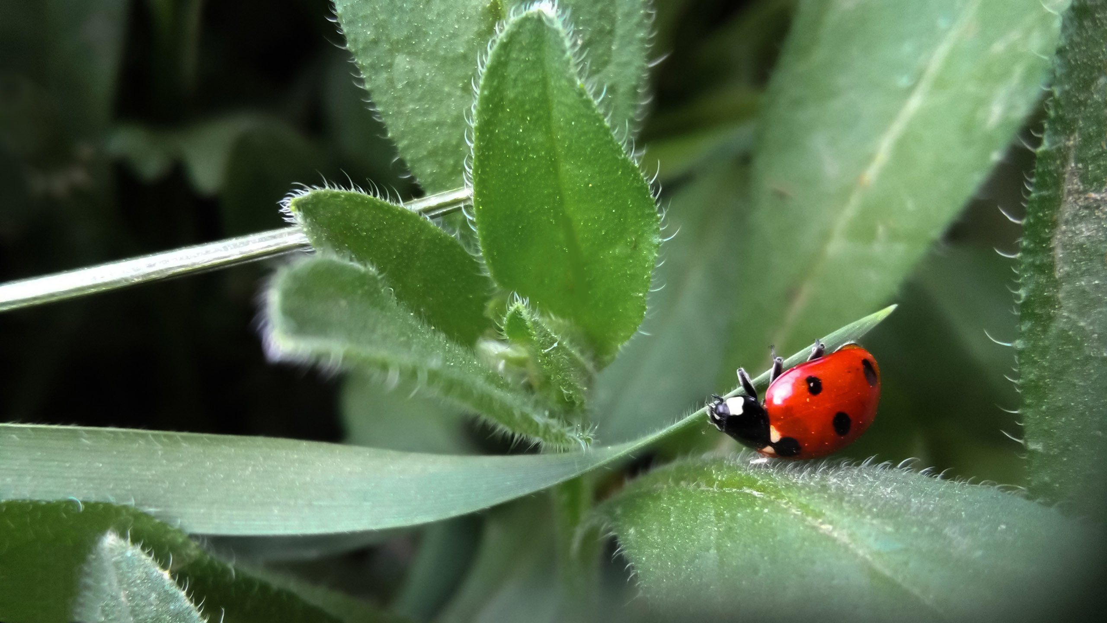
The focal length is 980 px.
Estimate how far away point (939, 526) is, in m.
0.03
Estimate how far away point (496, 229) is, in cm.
3.5
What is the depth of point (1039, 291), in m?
0.04
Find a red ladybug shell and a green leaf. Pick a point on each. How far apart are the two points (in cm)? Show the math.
Red ladybug shell: pixel (823, 401), depth: about 4.0 cm
Green leaf: pixel (840, 545), depth: about 3.1 cm
Gap across the image: about 0.4 cm
Depth gap = 4.0 - 3.1 = 0.9 cm
Straight-line distance = sqrt(gap across the image^2 + depth gap^2) = sqrt(0.4^2 + 0.9^2) = 1.0 cm
